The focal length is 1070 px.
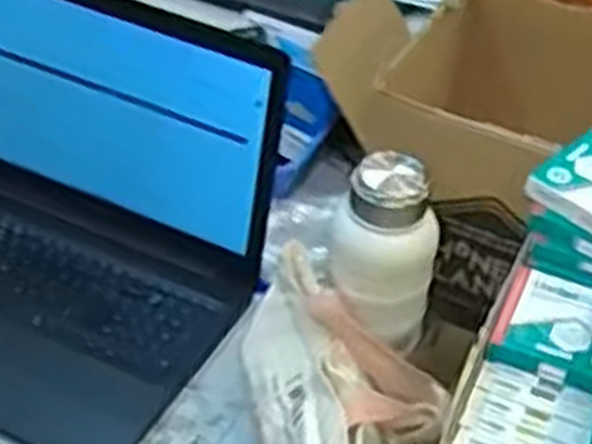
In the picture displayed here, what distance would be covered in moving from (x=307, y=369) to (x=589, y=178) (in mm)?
249

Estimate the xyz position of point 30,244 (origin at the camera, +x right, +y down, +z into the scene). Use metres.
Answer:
(-0.269, 0.023, 1.103)

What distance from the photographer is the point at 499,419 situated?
65.0 cm

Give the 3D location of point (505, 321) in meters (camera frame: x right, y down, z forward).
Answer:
(0.137, 0.065, 0.693)

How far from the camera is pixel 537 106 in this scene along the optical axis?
106.5 cm

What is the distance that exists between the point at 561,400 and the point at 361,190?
23.6 cm

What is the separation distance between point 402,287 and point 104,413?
1.011 feet

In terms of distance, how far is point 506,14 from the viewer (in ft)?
3.37

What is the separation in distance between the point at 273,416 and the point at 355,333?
0.290 ft

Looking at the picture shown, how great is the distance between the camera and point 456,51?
1.04 metres

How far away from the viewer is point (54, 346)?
1005 millimetres

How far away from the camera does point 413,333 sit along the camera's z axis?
0.89 meters

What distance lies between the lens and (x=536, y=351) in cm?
68.1

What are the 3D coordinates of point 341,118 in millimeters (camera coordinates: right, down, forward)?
(51, -114, 1186)

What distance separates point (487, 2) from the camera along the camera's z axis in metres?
1.02

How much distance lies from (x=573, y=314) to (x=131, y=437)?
0.44 m

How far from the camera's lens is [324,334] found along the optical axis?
0.81 meters
